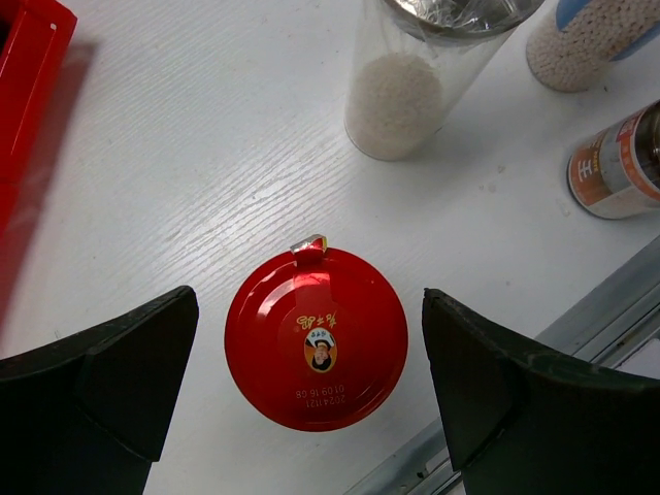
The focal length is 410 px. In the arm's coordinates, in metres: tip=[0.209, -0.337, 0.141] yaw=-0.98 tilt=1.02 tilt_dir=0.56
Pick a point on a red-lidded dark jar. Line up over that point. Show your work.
Red-lidded dark jar: pixel (317, 337)
Spot straight below the gripper: (307, 296)
Gap right in the picture ≈ 0.004 m
Gap up in the picture ≈ -0.014 m
Picture right, in the arm's axes = (cos(yaw), sin(yaw)) = (cos(-0.98), sin(-0.98)) = (0.557, -0.830)
Picture up, in the arm's axes = (-sin(yaw), cos(yaw)) = (0.830, 0.557)
Move = gap right × picture right + gap up × picture up = 0.004 × (0.557, -0.830) + (-0.014) × (0.830, 0.557) = (-0.009, -0.011) m
Goal = tip + move = (0.209, -0.337) + (-0.009, -0.011) = (0.200, -0.348) m
Distance to move = √((-0.009)² + (-0.011)²) = 0.014 m
Lined up before the move (within 0.02 m)? 0.014 < 0.02, so yes
